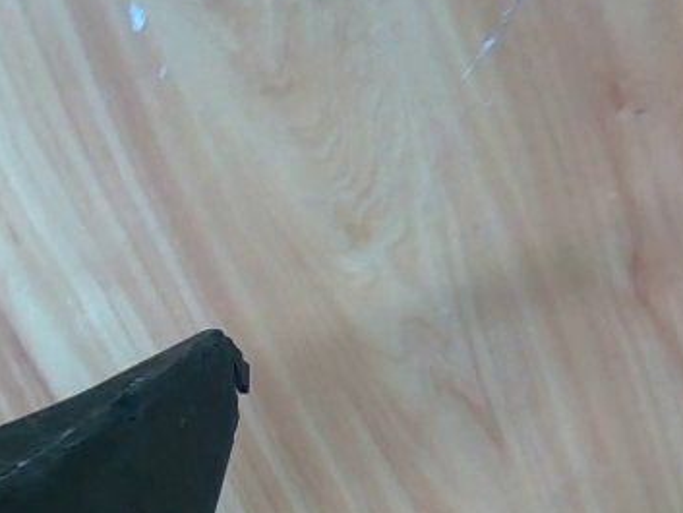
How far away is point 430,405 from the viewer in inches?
10.53

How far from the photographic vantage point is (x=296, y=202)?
9.99 inches

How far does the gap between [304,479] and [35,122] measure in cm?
13.2

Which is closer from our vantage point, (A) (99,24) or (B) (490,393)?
(A) (99,24)

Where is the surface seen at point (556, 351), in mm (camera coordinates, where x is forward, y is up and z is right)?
(263, -31, 70)

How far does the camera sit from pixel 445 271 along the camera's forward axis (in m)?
0.258

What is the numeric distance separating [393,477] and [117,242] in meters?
0.112

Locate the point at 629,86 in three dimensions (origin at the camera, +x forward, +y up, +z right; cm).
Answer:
(24.5, 5.3, 8.9)

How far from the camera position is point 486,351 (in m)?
0.263

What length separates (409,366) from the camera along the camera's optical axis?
0.265 m

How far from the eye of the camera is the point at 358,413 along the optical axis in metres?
0.268

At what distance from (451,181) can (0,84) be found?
0.128 meters

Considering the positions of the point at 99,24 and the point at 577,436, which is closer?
the point at 99,24

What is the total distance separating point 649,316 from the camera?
0.261 m

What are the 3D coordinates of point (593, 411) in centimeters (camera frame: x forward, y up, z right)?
(26.8, -5.2, 8.4)

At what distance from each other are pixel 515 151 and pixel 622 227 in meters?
0.043

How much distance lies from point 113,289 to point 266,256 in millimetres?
45

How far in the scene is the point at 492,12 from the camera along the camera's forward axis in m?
0.241

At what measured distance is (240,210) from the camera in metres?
0.254

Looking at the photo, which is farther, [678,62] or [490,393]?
[490,393]
